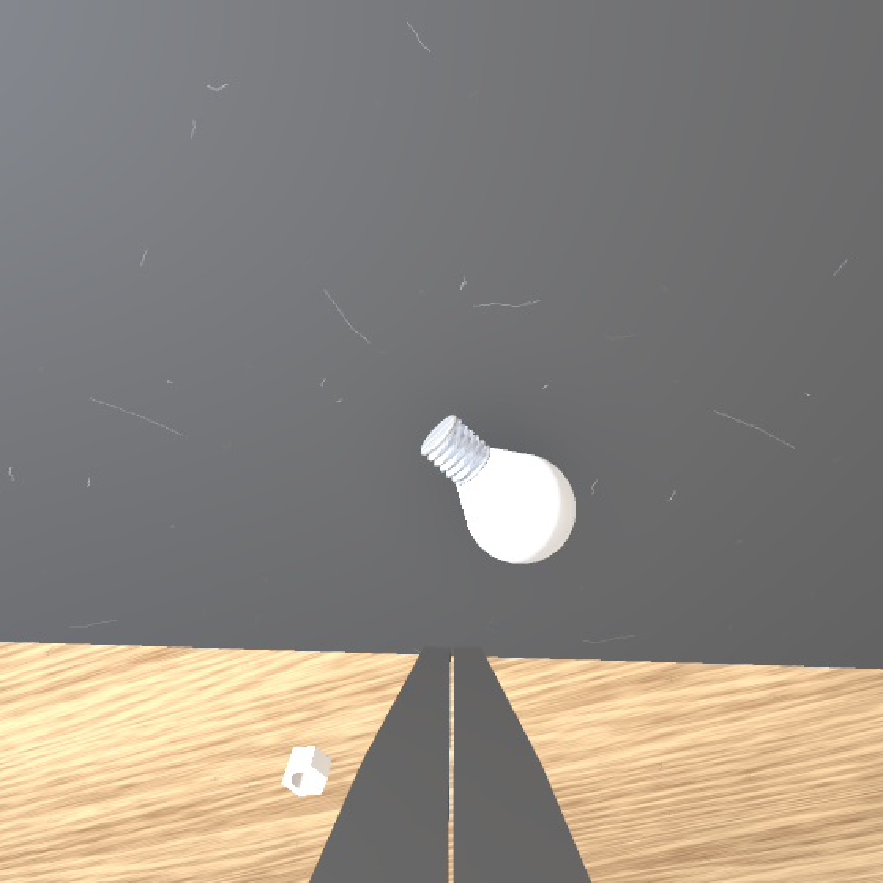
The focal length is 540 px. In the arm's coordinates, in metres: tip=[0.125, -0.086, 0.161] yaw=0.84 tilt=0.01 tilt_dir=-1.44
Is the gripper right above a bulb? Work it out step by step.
Bulb: pixel (505, 494)
Spot straight below the gripper: (454, 515)
Offset right in the picture ≈ 0.016 m
Offset up in the picture ≈ 0.027 m
Picture right, in the arm's axes = (cos(yaw), sin(yaw)) = (cos(0.84), sin(0.84)) = (0.667, 0.745)
Picture up, in the arm's axes = (-sin(yaw), cos(yaw)) = (-0.745, 0.667)
Move = offset right * picture right + offset up * picture up = 0.016 * (0.667, 0.745) + 0.027 * (-0.745, 0.667) = (-0.009, 0.030) m
New position = tip + move = (0.125, -0.086) + (-0.009, 0.030) = (0.116, -0.056) m
Distance to move = sqrt((-0.009)^2 + 0.030^2) = 0.031 m
Lined up (within 0.02 m)? 0.031 >= 0.02, so no
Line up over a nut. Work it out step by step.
Nut: pixel (309, 763)
Spot straight below the gripper: (454, 515)
Offset right in the picture ≈ -0.066 m
Offset up in the picture ≈ -0.127 m
Picture right, in the arm's axes = (cos(yaw), sin(yaw)) = (cos(0.84), sin(0.84)) = (0.667, 0.745)
Picture up, in the arm's axes = (-sin(yaw), cos(yaw)) = (-0.745, 0.667)
Move = offset right * picture right + offset up * picture up = -0.066 * (0.667, 0.745) + (-0.127) * (-0.745, 0.667) = (0.051, -0.134) m
New position = tip + move = (0.125, -0.086) + (0.051, -0.134) = (0.176, -0.220) m
Distance to move = sqrt(0.051^2 + (-0.134)^2) = 0.143 m
Lined up before moving (within 0.02 m)? 0.143 >= 0.02, so no
